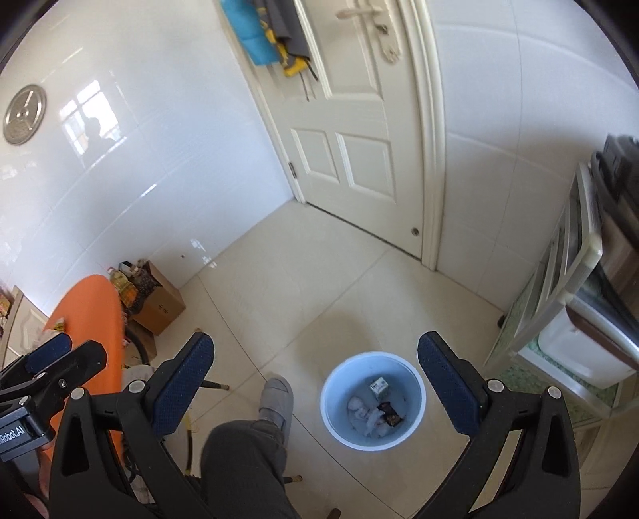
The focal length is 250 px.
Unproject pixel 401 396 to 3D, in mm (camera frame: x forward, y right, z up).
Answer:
(654, 278, -415)

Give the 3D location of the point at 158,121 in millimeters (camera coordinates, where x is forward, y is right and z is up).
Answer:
(884, -757, 700)

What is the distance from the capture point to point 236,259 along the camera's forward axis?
1413 mm

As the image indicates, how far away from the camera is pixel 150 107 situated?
32.08 inches

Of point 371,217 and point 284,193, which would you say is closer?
point 371,217

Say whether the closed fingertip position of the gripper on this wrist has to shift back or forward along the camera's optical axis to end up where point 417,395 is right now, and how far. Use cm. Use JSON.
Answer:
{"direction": "forward", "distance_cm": 38.7}

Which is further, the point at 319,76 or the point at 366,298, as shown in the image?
the point at 366,298

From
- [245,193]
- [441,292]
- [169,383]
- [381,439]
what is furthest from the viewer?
[245,193]

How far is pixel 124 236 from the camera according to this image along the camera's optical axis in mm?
1031

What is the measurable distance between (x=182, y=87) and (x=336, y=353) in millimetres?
1430

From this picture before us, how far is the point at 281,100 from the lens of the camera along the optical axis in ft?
3.24

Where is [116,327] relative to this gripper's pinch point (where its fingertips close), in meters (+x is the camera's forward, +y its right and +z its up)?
(0.122, -0.272, -0.052)

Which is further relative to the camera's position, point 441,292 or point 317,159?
point 317,159

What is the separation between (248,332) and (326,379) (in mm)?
419

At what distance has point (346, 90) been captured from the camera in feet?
2.29

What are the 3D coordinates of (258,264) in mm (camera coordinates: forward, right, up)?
(1328, -297, -6)

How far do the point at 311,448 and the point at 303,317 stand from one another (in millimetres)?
549

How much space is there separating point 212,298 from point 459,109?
1352mm

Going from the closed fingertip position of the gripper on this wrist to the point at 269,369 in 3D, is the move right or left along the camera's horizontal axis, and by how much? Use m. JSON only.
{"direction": "left", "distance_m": 0.176}

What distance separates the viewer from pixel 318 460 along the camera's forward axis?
63.8cm

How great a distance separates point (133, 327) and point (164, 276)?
364 mm

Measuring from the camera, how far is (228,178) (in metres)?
1.30

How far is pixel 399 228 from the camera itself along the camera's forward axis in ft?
3.42

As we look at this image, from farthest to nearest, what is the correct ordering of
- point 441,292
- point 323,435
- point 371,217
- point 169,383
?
point 371,217, point 441,292, point 323,435, point 169,383

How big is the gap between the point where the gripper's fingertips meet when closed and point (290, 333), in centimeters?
92.2

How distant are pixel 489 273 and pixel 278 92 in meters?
1.19

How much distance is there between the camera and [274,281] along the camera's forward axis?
47.99 inches
